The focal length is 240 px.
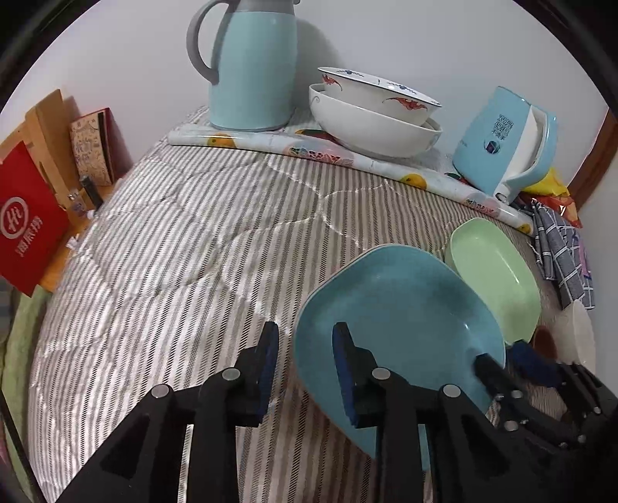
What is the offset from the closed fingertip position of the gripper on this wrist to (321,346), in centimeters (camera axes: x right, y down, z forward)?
(1.0, 1.4, 1.3)

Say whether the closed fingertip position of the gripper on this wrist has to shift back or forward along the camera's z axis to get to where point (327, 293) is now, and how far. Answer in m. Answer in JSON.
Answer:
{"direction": "forward", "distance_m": 0.022}

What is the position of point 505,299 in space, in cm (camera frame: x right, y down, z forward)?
(23.4, 3.5, 20.2)

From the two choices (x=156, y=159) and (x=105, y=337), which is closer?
(x=105, y=337)

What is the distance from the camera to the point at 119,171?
46.0 centimetres

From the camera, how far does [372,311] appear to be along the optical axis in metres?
0.16

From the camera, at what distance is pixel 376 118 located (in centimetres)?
20.5

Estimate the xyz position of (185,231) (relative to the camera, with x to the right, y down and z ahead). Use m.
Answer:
(-0.106, -0.034, 0.190)

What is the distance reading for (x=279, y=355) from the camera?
5.85 inches

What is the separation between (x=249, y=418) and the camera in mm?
66

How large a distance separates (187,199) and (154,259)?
7.4 cm

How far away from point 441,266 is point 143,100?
608 millimetres

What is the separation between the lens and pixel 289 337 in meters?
0.16

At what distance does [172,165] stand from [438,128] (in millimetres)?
356

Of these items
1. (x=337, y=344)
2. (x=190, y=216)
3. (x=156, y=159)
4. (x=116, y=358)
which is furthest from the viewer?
(x=156, y=159)

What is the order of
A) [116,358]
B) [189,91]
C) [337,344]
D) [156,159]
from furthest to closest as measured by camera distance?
[189,91], [156,159], [116,358], [337,344]

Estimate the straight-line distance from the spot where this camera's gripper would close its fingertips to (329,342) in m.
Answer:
0.03

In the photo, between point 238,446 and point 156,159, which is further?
point 156,159

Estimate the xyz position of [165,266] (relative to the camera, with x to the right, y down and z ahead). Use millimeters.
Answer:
(-113, -2, 169)

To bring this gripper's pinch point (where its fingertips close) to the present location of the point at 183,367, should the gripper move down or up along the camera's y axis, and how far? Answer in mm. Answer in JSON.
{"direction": "down", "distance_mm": 30}

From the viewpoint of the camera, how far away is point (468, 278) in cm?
20.7

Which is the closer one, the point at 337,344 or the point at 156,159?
the point at 337,344

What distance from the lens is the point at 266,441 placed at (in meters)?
0.12

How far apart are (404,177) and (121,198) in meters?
0.34

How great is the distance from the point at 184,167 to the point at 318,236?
18.0 centimetres

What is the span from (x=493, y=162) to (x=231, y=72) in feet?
1.30

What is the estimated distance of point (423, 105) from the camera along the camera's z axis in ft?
0.66
